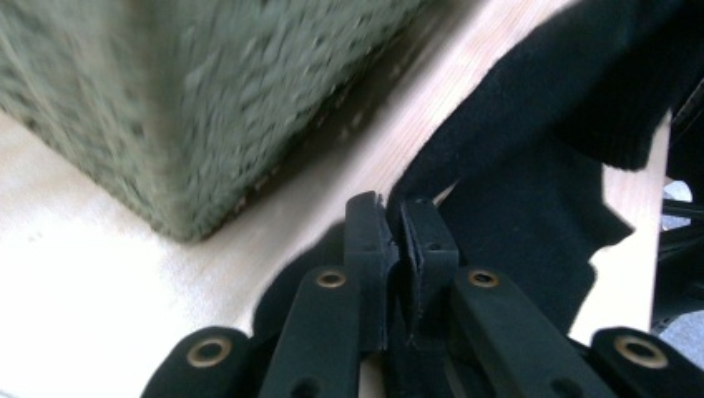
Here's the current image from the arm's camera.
The range from the camera to the spot at pixel <246, 199> is 5 in.
The spot at pixel <160, 340> has a depth from the camera of 4 in.
Comparing the spot at pixel <105, 335> and the spot at pixel <573, 211>, the more distant object is the spot at pixel <573, 211>.
Of the spot at pixel <474, 307> and the spot at pixel <166, 315>, the camera is closer to the spot at pixel <474, 307>.
The spot at pixel <650, 226> lies at roughly 9 in from the camera.
The estimated distance from the spot at pixel <474, 307> to the spot at pixel <160, 340> is 4 in.
distance from the spot at pixel <573, 211> to the spot at pixel <105, 335> is roughly 8 in
